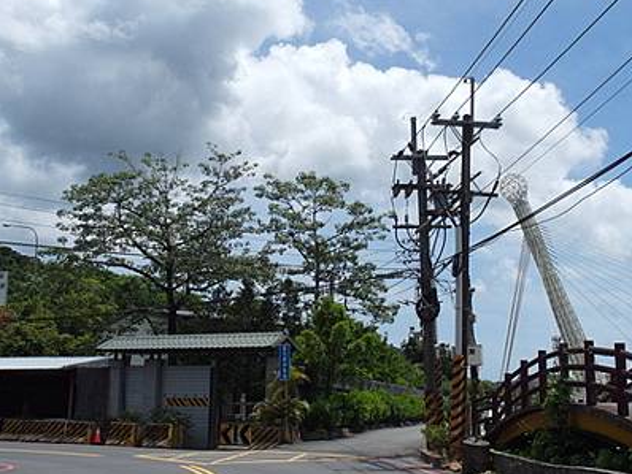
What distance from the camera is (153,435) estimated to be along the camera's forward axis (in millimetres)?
35457

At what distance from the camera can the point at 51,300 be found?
60.6 metres

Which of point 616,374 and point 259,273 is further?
point 259,273

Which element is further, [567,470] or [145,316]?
[145,316]

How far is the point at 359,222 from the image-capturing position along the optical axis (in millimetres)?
52346

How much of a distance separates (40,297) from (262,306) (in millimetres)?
26608

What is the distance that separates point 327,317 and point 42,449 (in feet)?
48.7

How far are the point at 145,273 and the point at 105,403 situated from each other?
33.5 ft

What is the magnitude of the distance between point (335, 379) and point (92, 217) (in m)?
14.7

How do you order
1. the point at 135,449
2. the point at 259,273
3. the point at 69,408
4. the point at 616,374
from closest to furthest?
the point at 616,374 → the point at 135,449 → the point at 69,408 → the point at 259,273

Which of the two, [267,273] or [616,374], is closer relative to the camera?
[616,374]

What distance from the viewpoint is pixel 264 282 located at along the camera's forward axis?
159 ft

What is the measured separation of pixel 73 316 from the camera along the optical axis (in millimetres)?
57634

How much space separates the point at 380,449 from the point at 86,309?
31564 mm

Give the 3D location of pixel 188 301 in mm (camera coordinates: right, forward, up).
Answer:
(-6777, 48763, -3456)

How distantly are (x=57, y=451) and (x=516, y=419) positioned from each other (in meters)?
16.7

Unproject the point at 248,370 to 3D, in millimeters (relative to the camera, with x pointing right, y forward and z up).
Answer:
(-3160, 43030, -6260)

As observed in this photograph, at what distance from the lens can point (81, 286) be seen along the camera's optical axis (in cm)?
5890

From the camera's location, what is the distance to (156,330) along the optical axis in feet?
177

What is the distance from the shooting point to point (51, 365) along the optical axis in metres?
38.3

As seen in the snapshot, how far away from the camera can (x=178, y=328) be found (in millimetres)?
52441

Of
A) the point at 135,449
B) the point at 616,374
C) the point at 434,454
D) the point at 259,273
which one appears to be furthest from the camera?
the point at 259,273

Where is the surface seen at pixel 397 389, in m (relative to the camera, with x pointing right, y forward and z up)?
(5.54, 61.71, -10.32)
